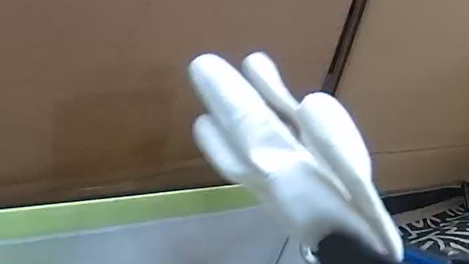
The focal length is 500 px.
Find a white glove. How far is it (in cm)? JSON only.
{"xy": [314, 176], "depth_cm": 19.0}
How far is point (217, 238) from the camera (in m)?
0.311
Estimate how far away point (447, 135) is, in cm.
46.2
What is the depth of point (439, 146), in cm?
46.7
